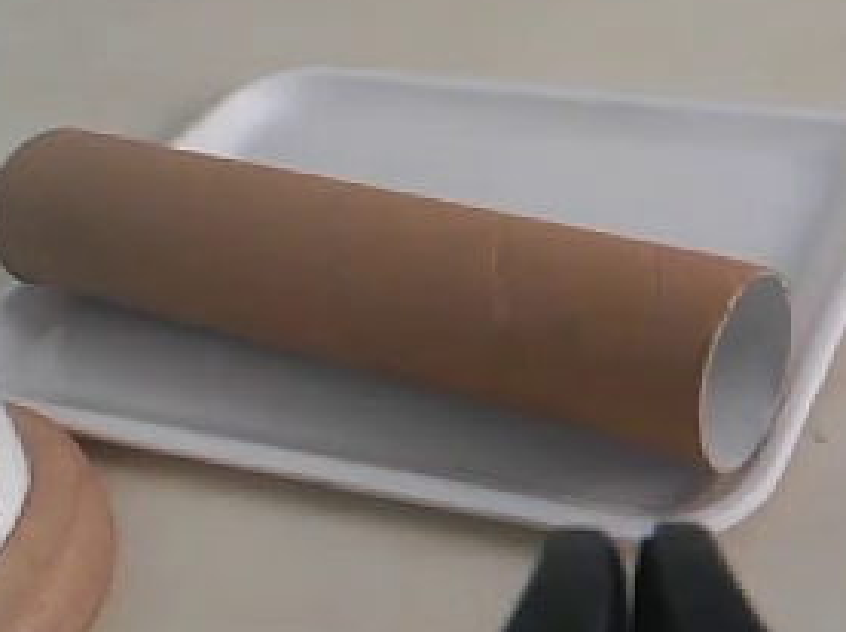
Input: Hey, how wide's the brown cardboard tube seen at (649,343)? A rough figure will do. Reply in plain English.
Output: The real-world width of the brown cardboard tube seen at (649,343) is close to 5 cm.
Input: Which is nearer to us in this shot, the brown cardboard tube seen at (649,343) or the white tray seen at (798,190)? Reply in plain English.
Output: Of the brown cardboard tube seen at (649,343) and the white tray seen at (798,190), the shallower in depth is the brown cardboard tube.
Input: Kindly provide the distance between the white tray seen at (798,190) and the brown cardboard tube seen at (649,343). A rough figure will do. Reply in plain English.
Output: The actual distance between the white tray seen at (798,190) and the brown cardboard tube seen at (649,343) is close to 15 cm.
